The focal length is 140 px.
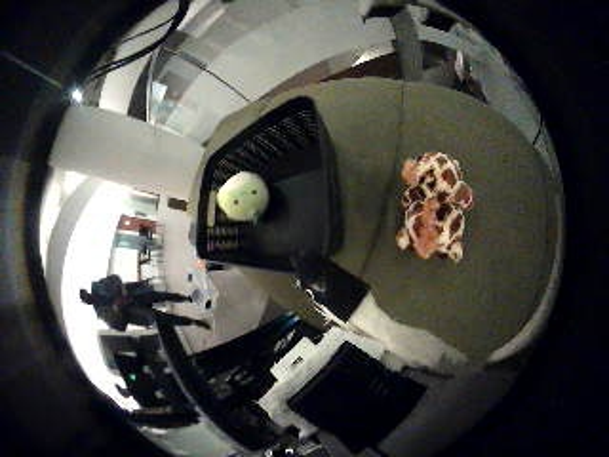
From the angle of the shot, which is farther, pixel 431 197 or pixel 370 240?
pixel 370 240

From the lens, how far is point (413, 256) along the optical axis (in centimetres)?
21.4

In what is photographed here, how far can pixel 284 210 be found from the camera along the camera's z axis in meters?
0.36

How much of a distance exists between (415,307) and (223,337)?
1.87 meters

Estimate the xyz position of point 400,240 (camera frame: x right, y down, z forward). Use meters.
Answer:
(0.156, 0.026, 0.201)

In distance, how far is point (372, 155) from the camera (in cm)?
27.4

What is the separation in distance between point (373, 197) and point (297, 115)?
224 mm

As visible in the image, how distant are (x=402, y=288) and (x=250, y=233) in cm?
41.1

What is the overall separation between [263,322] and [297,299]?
0.33 metres

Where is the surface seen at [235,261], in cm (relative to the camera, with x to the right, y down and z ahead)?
(-13.1, 7.2, 25.7)

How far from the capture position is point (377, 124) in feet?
0.89

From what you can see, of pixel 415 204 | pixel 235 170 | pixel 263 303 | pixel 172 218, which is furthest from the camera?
pixel 172 218

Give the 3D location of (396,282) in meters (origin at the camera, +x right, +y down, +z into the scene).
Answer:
(0.173, 0.107, 0.223)

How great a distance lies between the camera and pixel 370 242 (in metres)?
0.26

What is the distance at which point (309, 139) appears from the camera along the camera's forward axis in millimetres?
319

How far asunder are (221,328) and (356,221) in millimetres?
1806

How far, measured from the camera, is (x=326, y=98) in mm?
356

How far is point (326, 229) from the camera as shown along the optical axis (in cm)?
15.2

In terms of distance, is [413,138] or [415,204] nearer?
[415,204]

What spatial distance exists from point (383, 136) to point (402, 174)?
15.3 centimetres

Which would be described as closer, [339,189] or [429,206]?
[429,206]

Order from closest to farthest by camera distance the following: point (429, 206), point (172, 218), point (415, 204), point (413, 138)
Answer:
point (429, 206) < point (415, 204) < point (413, 138) < point (172, 218)

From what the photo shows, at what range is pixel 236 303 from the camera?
1108 mm
